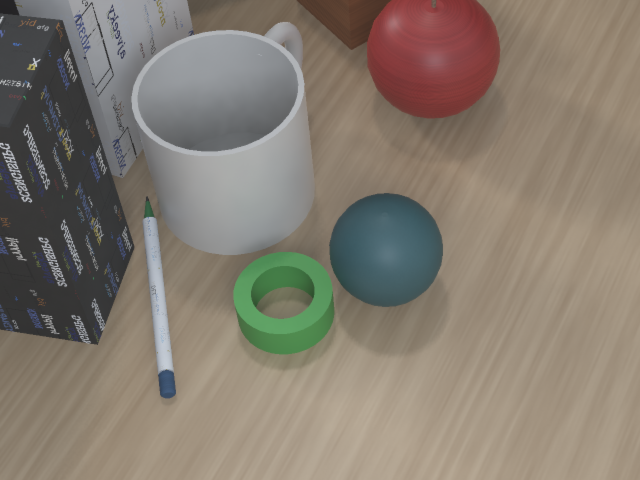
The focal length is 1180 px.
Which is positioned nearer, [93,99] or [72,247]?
[72,247]

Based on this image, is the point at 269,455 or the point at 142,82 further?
the point at 142,82

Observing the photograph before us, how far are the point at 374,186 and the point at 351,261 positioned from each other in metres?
0.093

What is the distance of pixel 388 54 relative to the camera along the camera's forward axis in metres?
0.636

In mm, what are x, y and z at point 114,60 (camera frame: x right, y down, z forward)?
(-107, -94, 617)

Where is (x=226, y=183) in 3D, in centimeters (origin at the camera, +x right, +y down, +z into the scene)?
(-4.6, -2.8, 58.1)

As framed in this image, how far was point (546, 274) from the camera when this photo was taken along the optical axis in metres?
0.608

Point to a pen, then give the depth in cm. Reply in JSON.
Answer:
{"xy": [158, 304], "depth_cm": 60.3}

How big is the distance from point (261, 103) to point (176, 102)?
0.047 metres

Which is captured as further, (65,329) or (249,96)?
(249,96)

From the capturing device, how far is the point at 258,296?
0.606 m

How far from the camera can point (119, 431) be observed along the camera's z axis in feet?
1.868

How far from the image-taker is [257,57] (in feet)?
2.042

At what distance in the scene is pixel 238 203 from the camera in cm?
59.5

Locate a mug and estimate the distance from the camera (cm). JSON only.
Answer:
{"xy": [226, 113], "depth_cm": 66.2}

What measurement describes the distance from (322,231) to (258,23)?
0.169 m

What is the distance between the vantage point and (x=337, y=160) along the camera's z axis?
2.177 ft

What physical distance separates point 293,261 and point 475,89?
142mm

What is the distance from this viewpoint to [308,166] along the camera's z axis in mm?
621
